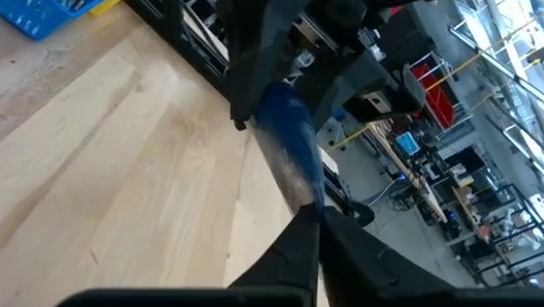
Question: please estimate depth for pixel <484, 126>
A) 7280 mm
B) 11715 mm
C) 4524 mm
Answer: C

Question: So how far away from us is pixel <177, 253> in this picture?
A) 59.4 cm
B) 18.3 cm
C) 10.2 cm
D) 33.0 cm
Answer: D

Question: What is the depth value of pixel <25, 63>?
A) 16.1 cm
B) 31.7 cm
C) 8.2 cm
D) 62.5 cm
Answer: B

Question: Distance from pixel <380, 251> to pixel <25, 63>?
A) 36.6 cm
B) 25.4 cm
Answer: A

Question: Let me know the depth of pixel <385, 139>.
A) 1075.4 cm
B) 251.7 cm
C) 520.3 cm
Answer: B

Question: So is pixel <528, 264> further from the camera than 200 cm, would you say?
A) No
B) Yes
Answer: B

